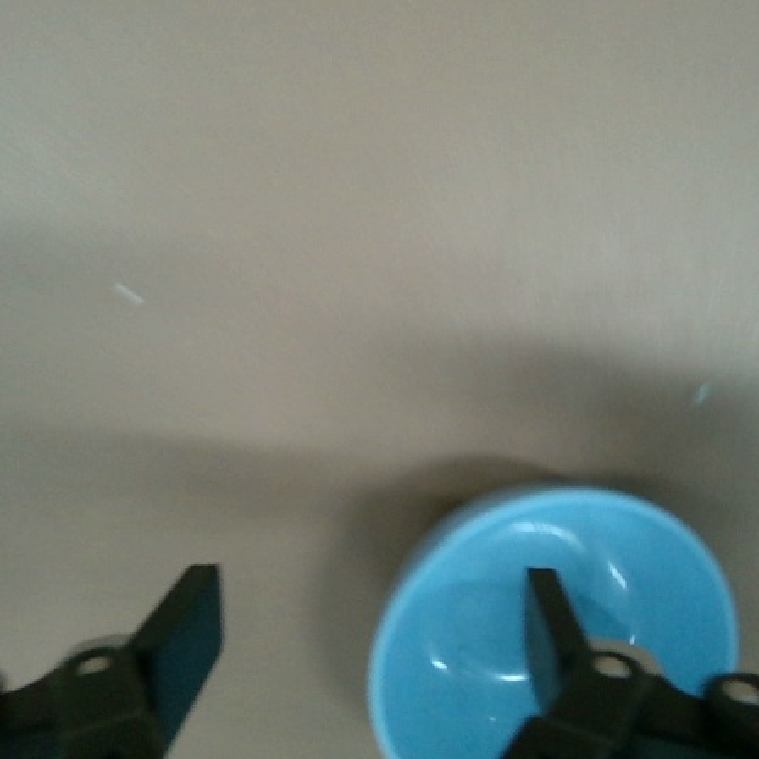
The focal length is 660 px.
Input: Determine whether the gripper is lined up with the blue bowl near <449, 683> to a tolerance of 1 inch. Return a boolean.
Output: False
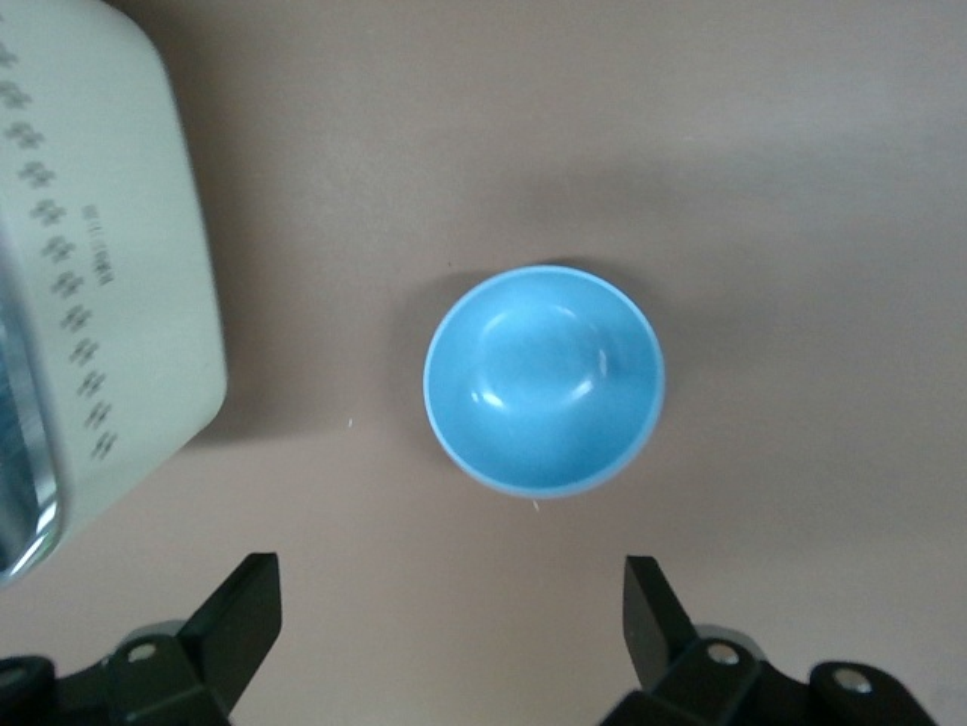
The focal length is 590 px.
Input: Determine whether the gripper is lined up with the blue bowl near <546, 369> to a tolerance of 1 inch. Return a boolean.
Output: False
